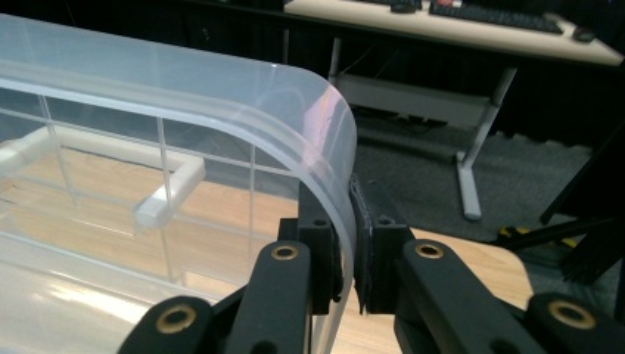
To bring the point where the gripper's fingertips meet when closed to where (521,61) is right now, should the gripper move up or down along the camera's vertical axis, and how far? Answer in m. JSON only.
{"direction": "up", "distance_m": 0.342}

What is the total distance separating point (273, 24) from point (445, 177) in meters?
1.14

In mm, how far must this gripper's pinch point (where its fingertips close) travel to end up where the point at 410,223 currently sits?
1361

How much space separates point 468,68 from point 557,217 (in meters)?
0.81

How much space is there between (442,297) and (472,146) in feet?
5.78

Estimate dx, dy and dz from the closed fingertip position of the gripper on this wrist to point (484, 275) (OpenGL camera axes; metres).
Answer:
(0.206, -0.116, -0.284)

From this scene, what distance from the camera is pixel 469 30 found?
3.287 ft

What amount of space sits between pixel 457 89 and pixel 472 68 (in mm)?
113

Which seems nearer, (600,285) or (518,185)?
(600,285)

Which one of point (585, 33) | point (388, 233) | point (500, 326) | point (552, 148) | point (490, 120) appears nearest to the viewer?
point (500, 326)

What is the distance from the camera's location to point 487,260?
41.6 centimetres

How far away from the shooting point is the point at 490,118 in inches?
59.04

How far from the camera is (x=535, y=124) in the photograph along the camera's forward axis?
6.325ft

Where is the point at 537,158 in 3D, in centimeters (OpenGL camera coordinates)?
(132.8, 10.8, -187.4)

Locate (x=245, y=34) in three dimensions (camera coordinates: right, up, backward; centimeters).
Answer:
(-38.7, 83.0, -186.3)

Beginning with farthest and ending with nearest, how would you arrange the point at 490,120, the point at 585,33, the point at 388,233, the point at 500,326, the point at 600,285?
1. the point at 490,120
2. the point at 600,285
3. the point at 585,33
4. the point at 388,233
5. the point at 500,326

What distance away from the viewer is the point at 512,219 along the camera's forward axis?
146.0 cm

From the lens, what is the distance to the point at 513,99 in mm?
1867

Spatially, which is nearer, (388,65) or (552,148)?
(388,65)

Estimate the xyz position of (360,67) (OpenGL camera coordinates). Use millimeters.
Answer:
(263, 595, -1734)

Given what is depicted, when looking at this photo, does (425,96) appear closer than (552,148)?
Yes

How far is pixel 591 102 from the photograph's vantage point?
5.859 ft

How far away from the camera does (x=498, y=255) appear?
16.70 inches

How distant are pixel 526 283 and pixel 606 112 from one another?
2.05 metres

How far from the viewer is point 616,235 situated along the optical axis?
1.04 meters

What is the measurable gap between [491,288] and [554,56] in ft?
2.81

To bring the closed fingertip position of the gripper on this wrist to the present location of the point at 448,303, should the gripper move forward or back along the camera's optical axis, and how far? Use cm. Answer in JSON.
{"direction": "back", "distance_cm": 5.8}
